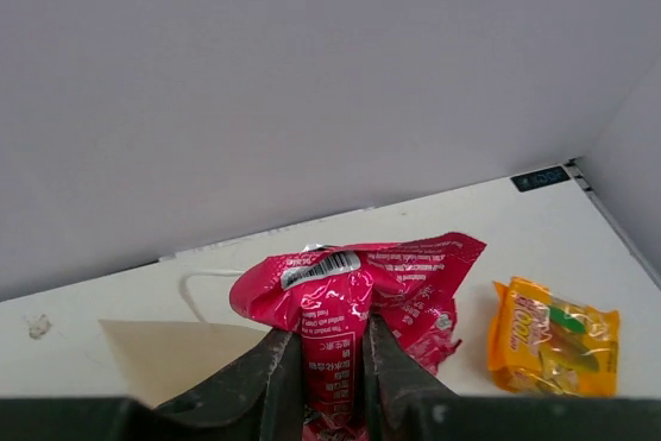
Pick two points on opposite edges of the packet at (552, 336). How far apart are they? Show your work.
Actual span ≈ 15.5 cm
Edge pixels: (490, 333), (617, 340)
Apparent span = √((617 − 490)² + (340 − 333)²) = 127 px
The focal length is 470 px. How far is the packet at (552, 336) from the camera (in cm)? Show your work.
Distance from the camera = focal length × actual span / apparent span = 470 × 15.5 / 127 = 57.4 cm
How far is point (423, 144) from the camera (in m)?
0.65
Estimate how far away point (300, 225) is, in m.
0.69
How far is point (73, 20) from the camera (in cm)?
36.4
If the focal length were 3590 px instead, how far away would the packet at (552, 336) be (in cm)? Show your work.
Distance from the camera = focal length × actual span / apparent span = 3590 × 15.5 / 127 = 438.1 cm
